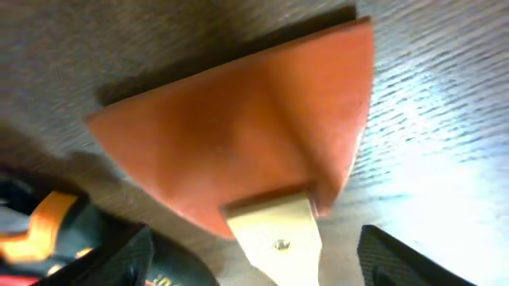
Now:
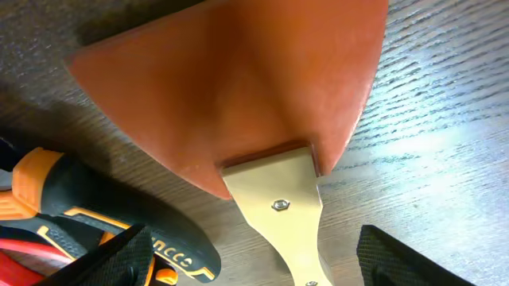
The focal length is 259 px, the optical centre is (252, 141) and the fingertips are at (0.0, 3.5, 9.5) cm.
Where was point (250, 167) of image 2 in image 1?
[252, 210]
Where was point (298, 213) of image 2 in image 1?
[299, 251]
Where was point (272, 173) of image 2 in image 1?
[273, 215]
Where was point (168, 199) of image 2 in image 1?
[174, 235]
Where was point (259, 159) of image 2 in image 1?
[260, 203]
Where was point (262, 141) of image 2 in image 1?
[263, 188]
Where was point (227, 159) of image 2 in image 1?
[229, 202]
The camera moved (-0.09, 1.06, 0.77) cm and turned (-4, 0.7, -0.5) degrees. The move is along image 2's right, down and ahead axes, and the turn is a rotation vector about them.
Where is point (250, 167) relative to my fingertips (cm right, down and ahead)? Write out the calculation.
Same point in image 1: (252, 210)
Lens distortion: small
With the camera's turn undone = (252, 210) rotated by (4, -0.7, 0.5) degrees = (248, 191)
Shift in y = 191 - 167 = 24 px
Pixels from centre = 191 - 141 = 50 px
Depth = (focal length × move down - pixels from centre × move ahead) / shift = (259 × 1.06 - 50 × 0.77) / 24 = (274.54 - 38.5) / 24 = 236.04 / 24 = 9.8 cm
Right of the camera = (x - centre x) × depth / focal length = (250 - 252) × 9.8 / 259 = -0.1 cm
Down from the camera = (y - centre y) × depth / focal length = (167 - 141) × 9.8 / 259 = 1.0 cm
Offset = (right, down, depth) - fingertips = (-0.1, 1.0, 9.8) - (0.0, 3.5, 9.5) = (-0.1, -2.5, 0.3) cm
Would the fingertips close on that exact spot? no
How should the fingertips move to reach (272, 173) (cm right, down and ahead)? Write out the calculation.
Same point in image 1: (273, 215)
Lens distortion: small
With the camera's turn undone = (273, 215) rotated by (4, -0.7, 0.5) degrees = (269, 196)
Shift in y = 196 - 173 = 23 px
Pixels from centre = 196 - 141 = 55 px
Depth = (focal length × move down - pixels from centre × move ahead) / shift = (259 × 1.06 - 55 × 0.77) / 23 = (274.54 - 42.35) / 23 = 232.19 / 23 = 10.1 cm
Right of the camera = (x - centre x) × depth / focal length = (272 - 252) × 10.1 / 259 = 0.8 cm
Down from the camera = (y - centre y) × depth / focal length = (173 - 141) × 10.1 / 259 = 1.2 cm
Offset = (right, down, depth) - fingertips = (0.8, 1.2, 10.1) - (0.0, 3.5, 9.5) = (0.8, -2.3, 0.6) cm
Would the fingertips close on that exact spot? no
